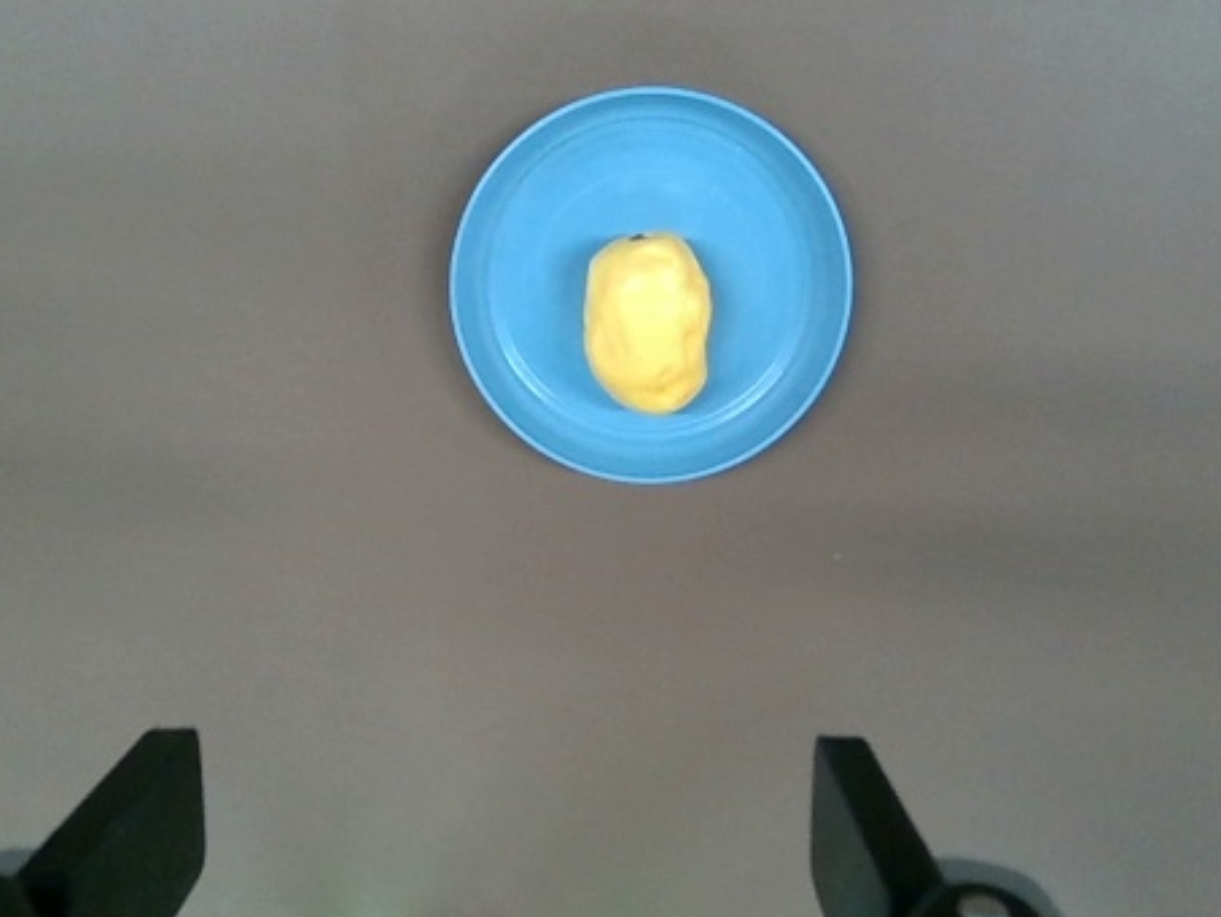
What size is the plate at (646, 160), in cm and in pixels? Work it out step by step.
Real size: about 20.1 cm
Opposite edges: (450, 285), (851, 285)
Size in pixels = 851 - 450 = 401 px
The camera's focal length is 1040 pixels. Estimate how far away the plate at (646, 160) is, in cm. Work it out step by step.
Depth = focal length * real size / size in pixels = 1040 * 20.1 / 401 = 52.1 cm
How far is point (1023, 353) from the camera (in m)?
0.537
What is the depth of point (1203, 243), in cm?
51.9
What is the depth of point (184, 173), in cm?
53.4
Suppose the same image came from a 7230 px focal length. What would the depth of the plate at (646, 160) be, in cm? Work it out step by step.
Depth = focal length * real size / size in pixels = 7230 * 20.1 / 401 = 362.4 cm
